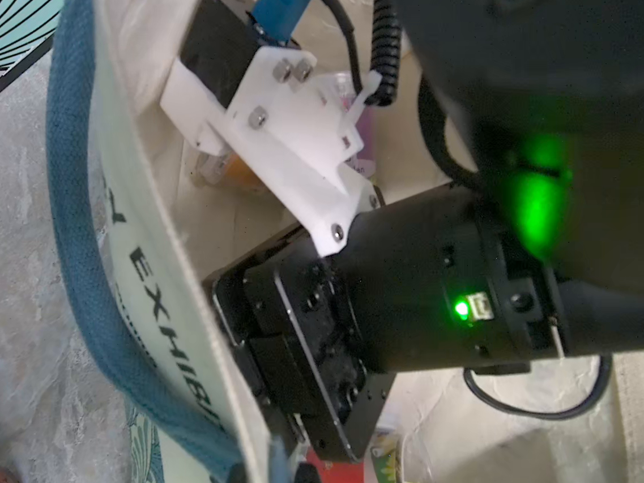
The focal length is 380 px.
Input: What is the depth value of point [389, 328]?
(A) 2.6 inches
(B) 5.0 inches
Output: (B)
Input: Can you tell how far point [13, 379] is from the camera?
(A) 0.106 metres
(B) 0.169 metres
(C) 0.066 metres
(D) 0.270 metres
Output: (D)
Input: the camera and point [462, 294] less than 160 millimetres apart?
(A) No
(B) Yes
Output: (B)
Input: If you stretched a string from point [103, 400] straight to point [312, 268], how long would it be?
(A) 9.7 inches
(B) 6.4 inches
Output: (A)
